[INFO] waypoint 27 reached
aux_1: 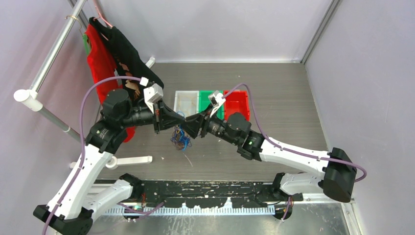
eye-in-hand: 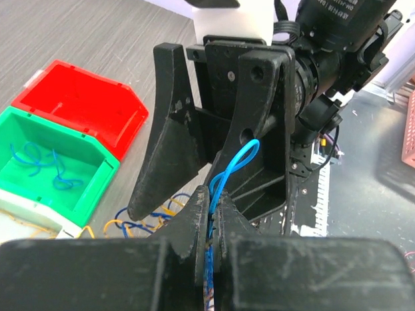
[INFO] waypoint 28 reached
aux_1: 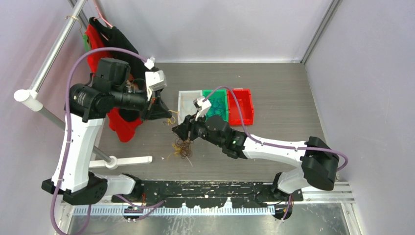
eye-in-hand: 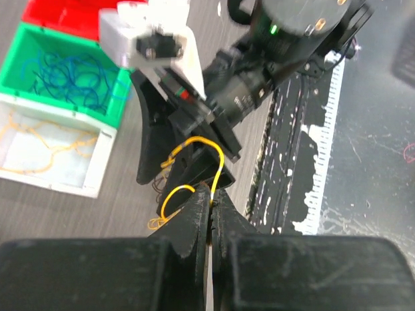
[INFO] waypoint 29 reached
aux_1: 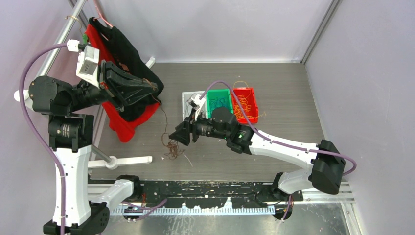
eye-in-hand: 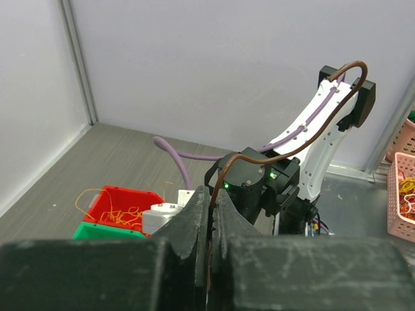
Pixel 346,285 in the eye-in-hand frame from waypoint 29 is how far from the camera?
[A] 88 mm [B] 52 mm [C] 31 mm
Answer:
C
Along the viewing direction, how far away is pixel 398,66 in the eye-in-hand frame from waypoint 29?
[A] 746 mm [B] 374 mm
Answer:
A
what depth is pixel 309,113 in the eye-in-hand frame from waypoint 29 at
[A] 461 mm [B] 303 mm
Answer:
A
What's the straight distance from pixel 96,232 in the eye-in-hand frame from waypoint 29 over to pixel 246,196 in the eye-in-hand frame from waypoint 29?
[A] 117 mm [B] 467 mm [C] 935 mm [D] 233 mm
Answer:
B
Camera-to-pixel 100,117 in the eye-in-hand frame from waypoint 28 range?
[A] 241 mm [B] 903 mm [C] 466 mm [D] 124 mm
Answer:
C
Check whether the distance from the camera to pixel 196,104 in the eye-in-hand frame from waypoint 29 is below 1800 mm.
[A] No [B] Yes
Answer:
B
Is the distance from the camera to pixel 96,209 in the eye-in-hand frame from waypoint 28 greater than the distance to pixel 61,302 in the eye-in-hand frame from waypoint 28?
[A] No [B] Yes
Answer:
B
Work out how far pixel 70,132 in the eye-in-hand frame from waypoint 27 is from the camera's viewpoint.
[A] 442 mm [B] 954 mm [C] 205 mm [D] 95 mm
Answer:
A
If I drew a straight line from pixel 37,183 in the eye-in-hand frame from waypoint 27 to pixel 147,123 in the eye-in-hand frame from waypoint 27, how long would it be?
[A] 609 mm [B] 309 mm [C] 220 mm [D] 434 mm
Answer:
C
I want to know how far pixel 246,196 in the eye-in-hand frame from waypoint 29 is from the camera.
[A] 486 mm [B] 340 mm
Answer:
B
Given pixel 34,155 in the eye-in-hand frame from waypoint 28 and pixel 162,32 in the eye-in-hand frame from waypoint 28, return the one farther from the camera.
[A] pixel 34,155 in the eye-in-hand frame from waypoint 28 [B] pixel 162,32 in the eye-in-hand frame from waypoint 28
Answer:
A
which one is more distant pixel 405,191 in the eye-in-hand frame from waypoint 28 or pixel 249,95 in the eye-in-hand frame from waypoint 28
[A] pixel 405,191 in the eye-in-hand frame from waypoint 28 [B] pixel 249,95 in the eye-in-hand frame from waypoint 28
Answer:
A
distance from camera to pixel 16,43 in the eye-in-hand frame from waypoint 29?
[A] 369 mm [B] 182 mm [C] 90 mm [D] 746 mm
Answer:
D
